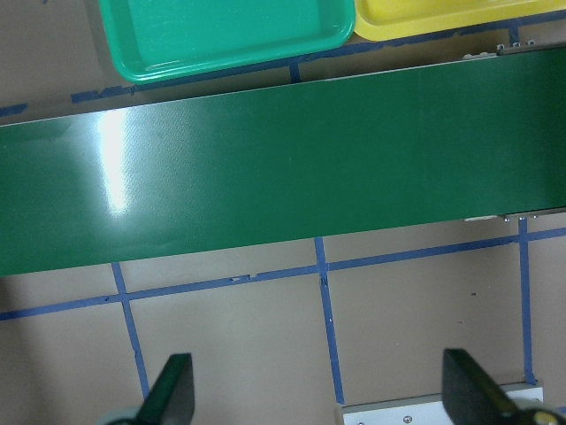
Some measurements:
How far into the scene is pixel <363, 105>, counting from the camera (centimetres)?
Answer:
Roughly 38.5 cm.
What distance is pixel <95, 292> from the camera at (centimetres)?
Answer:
49.9 cm or so.
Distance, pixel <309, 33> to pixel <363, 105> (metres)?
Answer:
Looks like 0.112 m.
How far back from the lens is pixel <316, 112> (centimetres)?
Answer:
About 38.7 cm from the camera.
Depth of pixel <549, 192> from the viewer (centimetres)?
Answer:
Approximately 39.6 cm.
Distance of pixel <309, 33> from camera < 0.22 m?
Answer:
no
